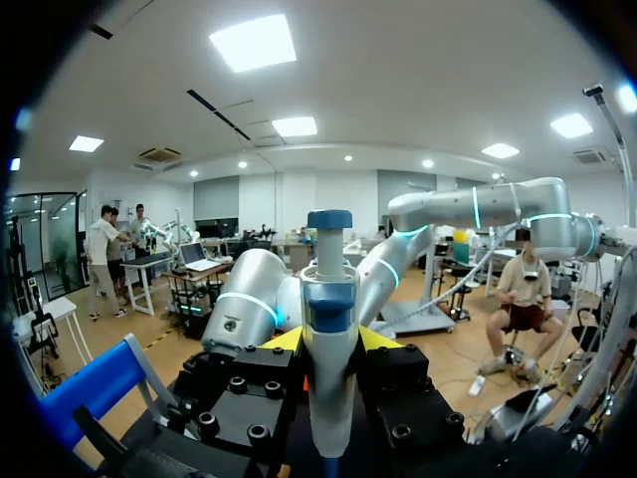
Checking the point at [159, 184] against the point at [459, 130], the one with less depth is the point at [459, 130].
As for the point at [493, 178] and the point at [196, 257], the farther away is the point at [493, 178].
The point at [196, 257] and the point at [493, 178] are 7.0 m apart.
